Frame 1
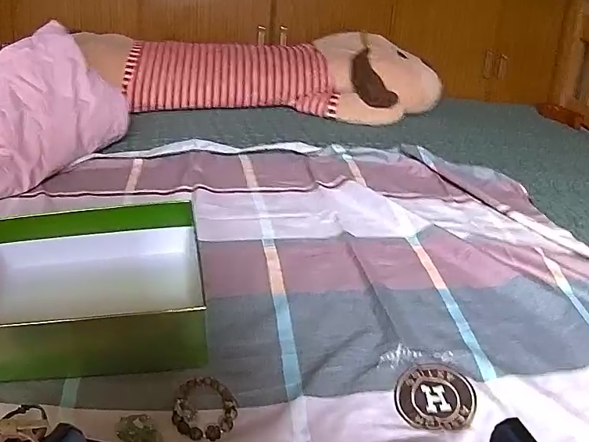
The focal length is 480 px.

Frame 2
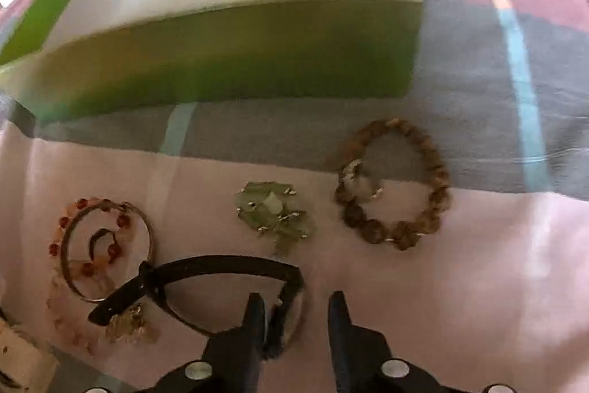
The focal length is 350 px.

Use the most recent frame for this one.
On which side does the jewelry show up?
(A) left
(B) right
B
